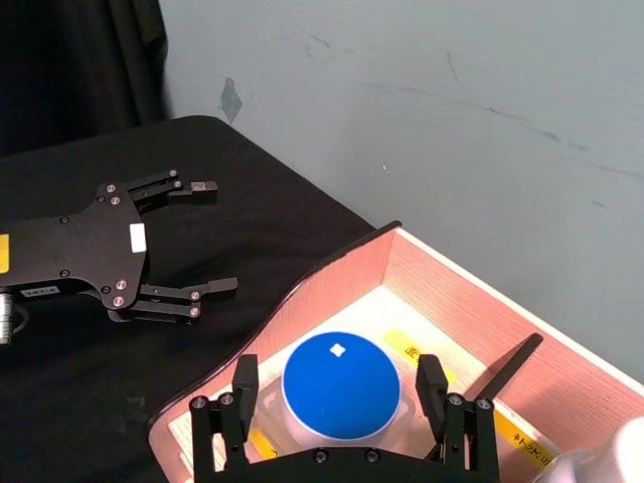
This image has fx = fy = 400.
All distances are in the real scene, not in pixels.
Input: How far does the spot at x=157, y=223 sit from the spot at x=327, y=315?
Output: 28.9 cm
Input: How far is the spot at x=56, y=128 from where the picture was taken?
Output: 80.4 cm or so.
Input: How much farther than the spot at x=340, y=54 is the spot at x=183, y=112 from the camera?
Output: The spot at x=183, y=112 sits 39.2 cm further back.
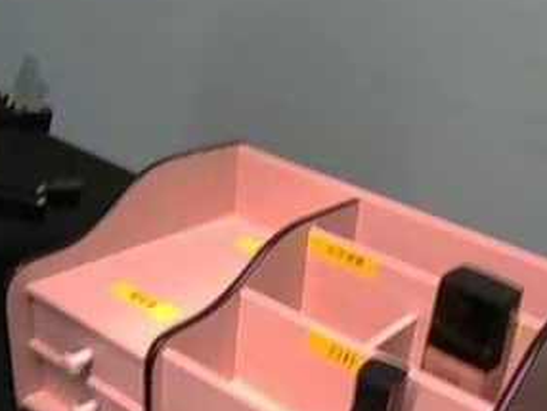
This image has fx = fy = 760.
Input: How far does the spot at x=398, y=308 sit from the spot at x=373, y=371?
Output: 10.4 cm
Input: How far is the spot at x=528, y=293 from where the picture was taken?
Output: 42.6 cm or so.
Input: How much farther than the spot at x=373, y=371 is the spot at x=98, y=341 from the camera?
Output: The spot at x=98, y=341 sits 9.4 cm further back.
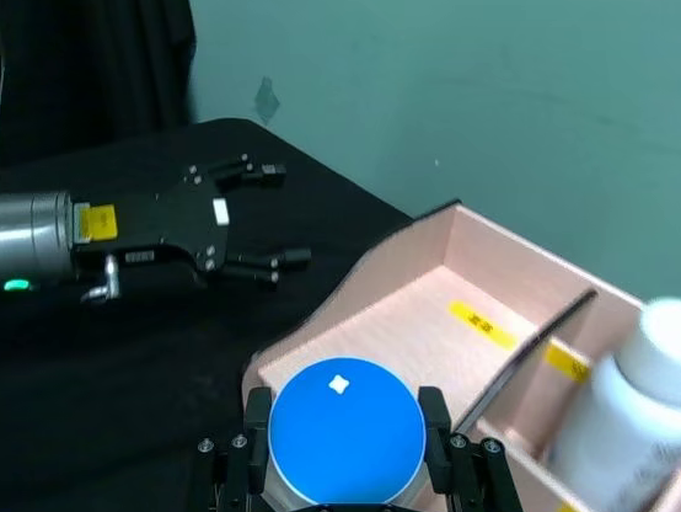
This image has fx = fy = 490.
Input: How far does the box at x=424, y=291 sit from the jar at x=348, y=440?
Output: 22.3 cm
Input: How far is the jar at x=348, y=440 from where the picture was taken?
Output: 14.2 cm or so.
Input: How much farther than the box at x=424, y=291 is the spot at x=444, y=144 from the camera?
Output: The spot at x=444, y=144 sits 16.5 cm further back.
